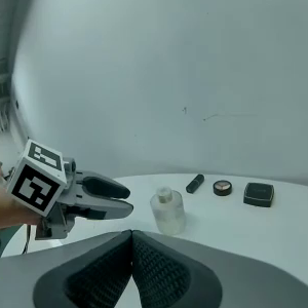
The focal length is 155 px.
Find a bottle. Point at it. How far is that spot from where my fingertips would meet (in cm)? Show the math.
Where the fingertips would meet: pixel (125, 231), depth ≈ 10.7 cm
Bottle: pixel (166, 208), depth ≈ 29.6 cm
Forward = object depth - fingertip depth = 29.6 - 10.7 = 18.9 cm
Right of the fingertips ≈ 7.0 cm
Down from the fingertips ≈ 4.7 cm
Straight-line distance = sqrt(forward^2 + right^2 + down^2) = sqrt(18.9^2 + 7.0^2 + 4.7^2) = 20.7 cm
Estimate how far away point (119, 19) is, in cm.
44.0
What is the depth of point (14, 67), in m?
1.658
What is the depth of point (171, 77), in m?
0.430
